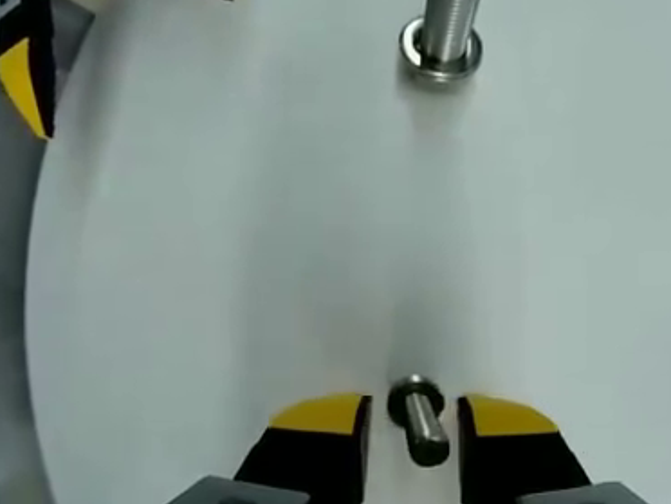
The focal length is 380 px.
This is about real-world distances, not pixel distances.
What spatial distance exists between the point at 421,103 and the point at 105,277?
0.170 metres

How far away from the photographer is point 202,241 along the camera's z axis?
0.159 m

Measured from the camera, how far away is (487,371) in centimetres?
13.5

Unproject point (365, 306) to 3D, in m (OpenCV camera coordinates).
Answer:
(0.011, 0.021, 0.146)

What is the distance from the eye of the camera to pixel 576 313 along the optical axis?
0.436 ft

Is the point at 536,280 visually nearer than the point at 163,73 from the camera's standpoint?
Yes

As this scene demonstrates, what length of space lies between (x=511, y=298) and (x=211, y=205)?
5.15 inches

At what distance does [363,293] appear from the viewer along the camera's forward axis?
14.6cm

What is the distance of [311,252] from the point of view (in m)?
0.152

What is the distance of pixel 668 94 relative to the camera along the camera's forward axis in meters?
0.139

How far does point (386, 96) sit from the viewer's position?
158 mm

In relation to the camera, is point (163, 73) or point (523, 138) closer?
point (523, 138)

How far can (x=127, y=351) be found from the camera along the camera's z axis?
0.157 meters

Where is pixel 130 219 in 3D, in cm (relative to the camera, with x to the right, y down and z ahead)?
(-10.0, -1.4, 16.6)

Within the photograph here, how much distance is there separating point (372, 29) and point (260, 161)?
0.280 feet

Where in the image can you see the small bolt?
(417, 421)

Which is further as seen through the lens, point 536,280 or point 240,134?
point 240,134

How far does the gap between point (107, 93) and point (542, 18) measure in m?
0.251
